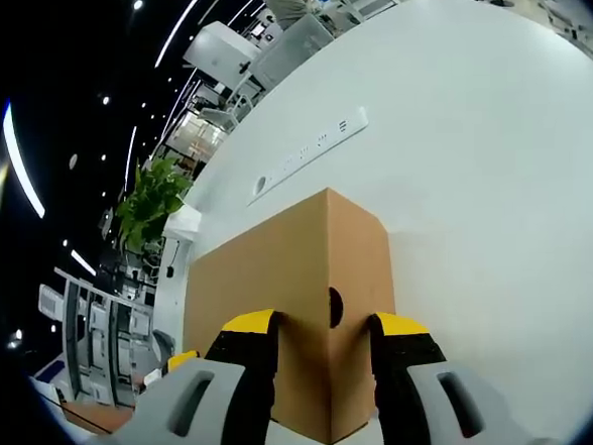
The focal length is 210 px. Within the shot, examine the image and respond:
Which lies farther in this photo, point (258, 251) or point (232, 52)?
point (232, 52)

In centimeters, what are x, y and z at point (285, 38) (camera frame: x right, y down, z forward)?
(-7.2, -85.4, 71.7)

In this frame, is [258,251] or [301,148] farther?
[301,148]

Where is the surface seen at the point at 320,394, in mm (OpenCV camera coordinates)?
(10, 87, 81)

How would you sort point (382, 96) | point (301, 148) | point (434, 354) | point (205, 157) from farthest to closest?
1. point (205, 157)
2. point (301, 148)
3. point (382, 96)
4. point (434, 354)

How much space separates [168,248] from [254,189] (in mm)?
1122

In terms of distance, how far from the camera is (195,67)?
12.849 ft

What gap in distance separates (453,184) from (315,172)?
0.20m

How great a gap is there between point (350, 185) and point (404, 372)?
22.3 centimetres

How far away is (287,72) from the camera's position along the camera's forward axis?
871 millimetres

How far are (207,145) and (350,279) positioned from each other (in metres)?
5.73

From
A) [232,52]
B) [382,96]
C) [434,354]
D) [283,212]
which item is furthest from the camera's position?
[232,52]

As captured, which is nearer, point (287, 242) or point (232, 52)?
point (287, 242)

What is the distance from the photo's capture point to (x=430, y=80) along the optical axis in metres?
0.20

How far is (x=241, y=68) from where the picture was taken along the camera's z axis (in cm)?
404.4

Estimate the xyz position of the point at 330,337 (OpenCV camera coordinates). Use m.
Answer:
(0.015, 0.056, 0.092)

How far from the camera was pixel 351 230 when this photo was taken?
13.5 centimetres

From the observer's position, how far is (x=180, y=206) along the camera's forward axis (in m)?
0.63

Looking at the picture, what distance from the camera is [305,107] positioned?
44.3 cm

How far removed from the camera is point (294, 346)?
10.3cm

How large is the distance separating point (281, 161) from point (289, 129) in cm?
9.6

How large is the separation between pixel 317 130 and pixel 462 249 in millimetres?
310

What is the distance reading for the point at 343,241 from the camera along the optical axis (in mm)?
125
